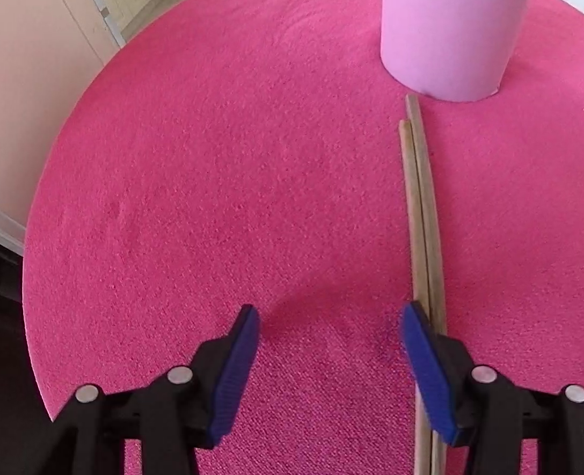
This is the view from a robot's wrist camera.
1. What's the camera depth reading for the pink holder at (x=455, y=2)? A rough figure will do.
Approximately 11 cm.
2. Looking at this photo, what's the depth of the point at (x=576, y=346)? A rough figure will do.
Approximately 10 cm.
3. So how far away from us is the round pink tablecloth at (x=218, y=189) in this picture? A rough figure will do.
Approximately 16 cm.
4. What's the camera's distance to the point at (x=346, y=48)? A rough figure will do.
Approximately 19 cm.
